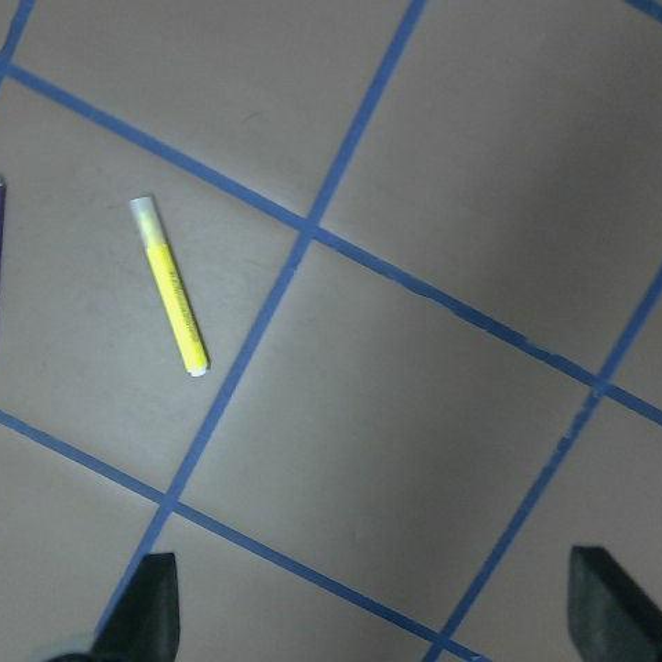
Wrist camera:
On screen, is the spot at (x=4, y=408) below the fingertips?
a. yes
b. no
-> b. no
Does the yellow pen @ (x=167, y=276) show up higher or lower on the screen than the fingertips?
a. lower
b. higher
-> b. higher
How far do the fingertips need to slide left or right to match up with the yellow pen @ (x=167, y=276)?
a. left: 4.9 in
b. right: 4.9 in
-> a. left: 4.9 in
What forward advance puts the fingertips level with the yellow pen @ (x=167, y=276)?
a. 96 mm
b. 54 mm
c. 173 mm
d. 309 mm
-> d. 309 mm
